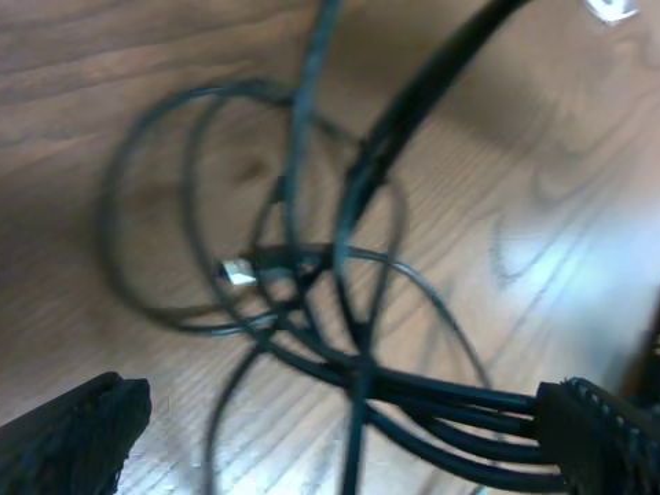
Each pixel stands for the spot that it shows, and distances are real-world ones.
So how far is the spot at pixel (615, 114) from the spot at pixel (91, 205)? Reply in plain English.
~21.0 inches
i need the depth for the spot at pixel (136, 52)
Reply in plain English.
8.8 inches, roughly.
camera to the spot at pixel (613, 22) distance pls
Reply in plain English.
The camera is 22.1 inches from the spot at pixel (613, 22).
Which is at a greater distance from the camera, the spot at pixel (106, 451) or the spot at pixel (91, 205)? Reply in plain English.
The spot at pixel (91, 205).
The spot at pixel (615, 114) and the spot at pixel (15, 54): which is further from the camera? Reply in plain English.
I'd go with the spot at pixel (615, 114).
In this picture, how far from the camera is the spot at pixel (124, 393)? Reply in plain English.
Somewhere near 3.6 inches.
